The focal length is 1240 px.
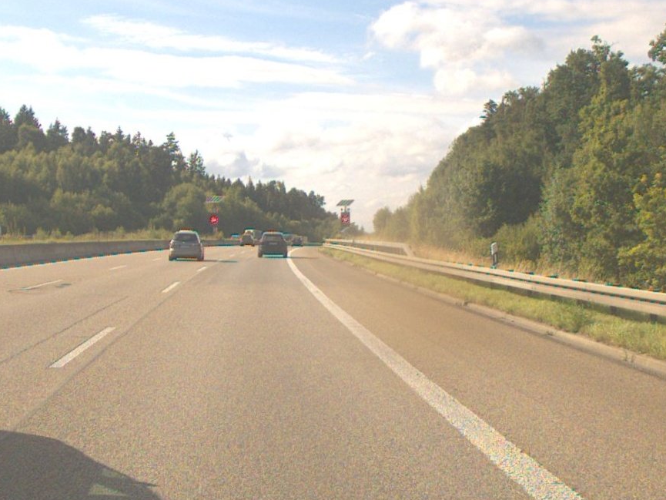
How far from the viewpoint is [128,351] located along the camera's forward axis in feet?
51.0

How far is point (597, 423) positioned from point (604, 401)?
1.19 meters

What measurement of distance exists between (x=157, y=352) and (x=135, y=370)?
7.06ft

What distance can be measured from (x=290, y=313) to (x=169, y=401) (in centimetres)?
1222

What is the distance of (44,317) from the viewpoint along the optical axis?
2115 centimetres

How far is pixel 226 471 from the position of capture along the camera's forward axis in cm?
799

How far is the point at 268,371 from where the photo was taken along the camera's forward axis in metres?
13.6

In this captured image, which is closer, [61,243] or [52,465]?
[52,465]

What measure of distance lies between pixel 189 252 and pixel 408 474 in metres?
57.8

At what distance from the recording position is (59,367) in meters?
13.4

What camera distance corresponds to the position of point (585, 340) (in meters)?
18.9

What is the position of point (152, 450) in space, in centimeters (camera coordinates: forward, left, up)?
(860, 126, -132)

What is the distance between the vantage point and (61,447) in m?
8.61

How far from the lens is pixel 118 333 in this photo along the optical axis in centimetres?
1792

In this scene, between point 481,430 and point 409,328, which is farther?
point 409,328

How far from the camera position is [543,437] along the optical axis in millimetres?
9497

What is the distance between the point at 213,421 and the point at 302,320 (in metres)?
11.5

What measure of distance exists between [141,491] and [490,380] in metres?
6.51

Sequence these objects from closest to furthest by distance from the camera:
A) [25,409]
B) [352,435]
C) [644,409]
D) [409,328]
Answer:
[352,435], [25,409], [644,409], [409,328]

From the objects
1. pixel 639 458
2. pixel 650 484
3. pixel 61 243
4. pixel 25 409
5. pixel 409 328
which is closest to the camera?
pixel 650 484

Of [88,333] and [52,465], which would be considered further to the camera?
[88,333]

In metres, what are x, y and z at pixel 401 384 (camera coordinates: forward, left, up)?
(12.65, -0.69, -1.29)

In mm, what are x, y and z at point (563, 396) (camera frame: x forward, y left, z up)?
(11944, -2179, -1321)
